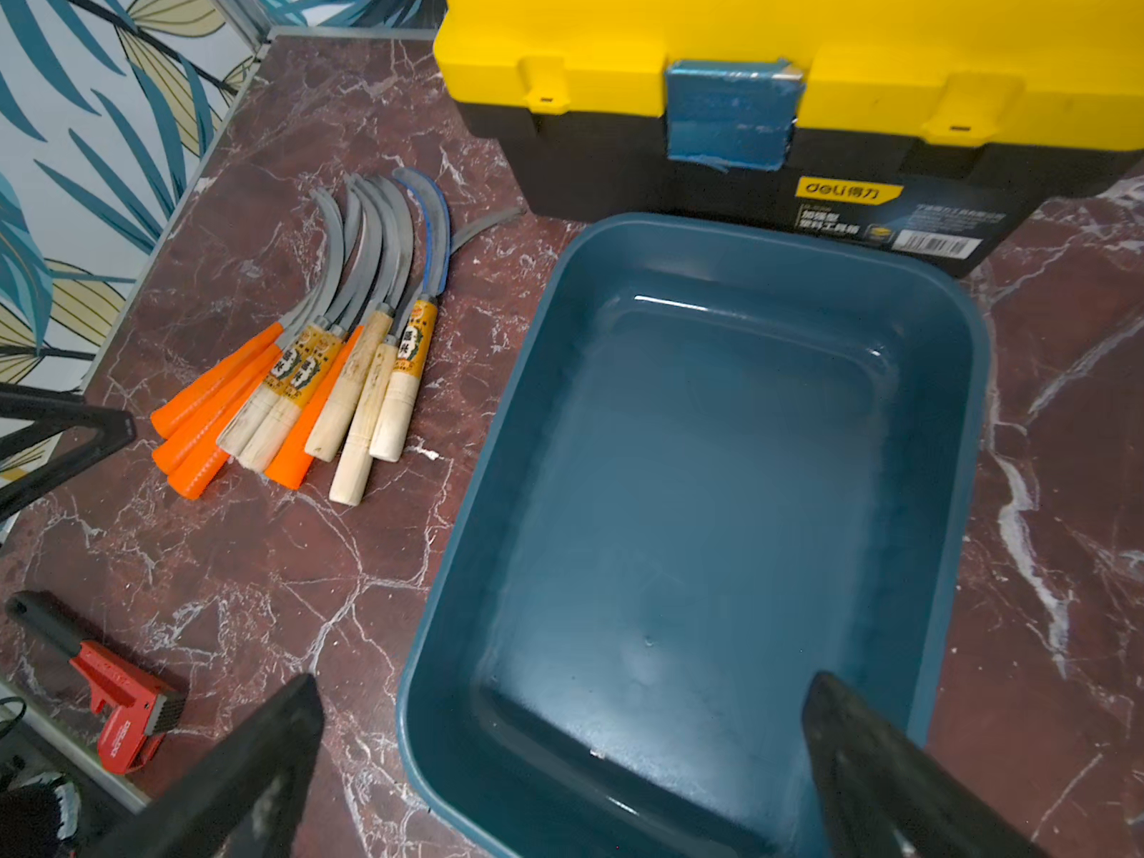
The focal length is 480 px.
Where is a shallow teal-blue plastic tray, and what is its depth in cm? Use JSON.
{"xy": [706, 538], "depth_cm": 32.2}
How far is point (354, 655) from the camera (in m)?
0.364
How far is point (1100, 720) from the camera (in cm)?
25.7
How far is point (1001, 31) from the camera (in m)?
0.194
